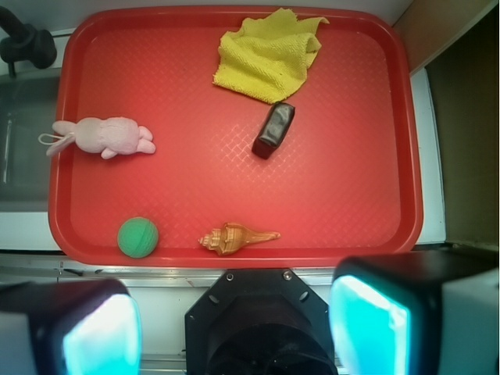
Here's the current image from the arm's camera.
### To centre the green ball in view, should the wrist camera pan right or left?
Left

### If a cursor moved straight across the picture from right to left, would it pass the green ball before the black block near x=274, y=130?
No

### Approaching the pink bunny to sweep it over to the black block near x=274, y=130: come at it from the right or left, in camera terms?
Left

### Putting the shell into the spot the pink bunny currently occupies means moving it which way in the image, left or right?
Left

